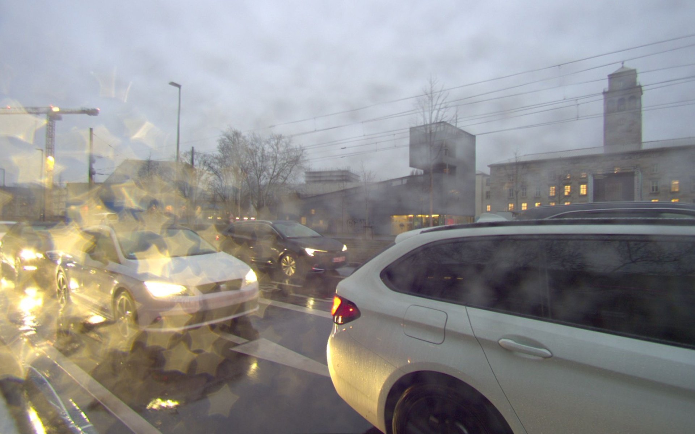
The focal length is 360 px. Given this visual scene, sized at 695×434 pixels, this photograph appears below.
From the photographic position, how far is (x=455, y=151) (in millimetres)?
44992

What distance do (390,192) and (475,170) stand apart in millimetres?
12536

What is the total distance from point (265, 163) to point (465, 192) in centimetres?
4049

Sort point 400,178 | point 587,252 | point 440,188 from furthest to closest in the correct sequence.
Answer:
point 400,178 → point 440,188 → point 587,252

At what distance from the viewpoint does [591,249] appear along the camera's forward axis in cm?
173

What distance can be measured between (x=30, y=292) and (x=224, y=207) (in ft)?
192

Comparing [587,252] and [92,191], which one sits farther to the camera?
[92,191]

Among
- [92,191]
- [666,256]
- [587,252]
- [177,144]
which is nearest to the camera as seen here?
[666,256]

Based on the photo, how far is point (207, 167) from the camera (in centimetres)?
6519

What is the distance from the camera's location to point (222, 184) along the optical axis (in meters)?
73.0

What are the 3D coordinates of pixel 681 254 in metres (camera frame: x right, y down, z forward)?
(1.51, 0.17, 1.61)

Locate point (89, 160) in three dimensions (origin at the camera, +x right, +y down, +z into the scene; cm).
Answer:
(-2368, -510, 3391)

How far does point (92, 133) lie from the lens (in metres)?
34.1

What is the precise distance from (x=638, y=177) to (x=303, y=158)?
56255 millimetres

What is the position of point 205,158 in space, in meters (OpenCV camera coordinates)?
(-28.27, -11.45, 74.55)

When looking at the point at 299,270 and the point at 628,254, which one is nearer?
the point at 628,254

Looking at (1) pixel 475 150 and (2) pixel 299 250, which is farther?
(1) pixel 475 150

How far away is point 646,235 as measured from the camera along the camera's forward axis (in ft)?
5.27

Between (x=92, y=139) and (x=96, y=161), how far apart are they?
84.6 inches

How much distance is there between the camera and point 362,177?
26.2 m

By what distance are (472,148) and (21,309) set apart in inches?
1921

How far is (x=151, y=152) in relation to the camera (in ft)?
79.5

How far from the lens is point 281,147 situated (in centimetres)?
7928
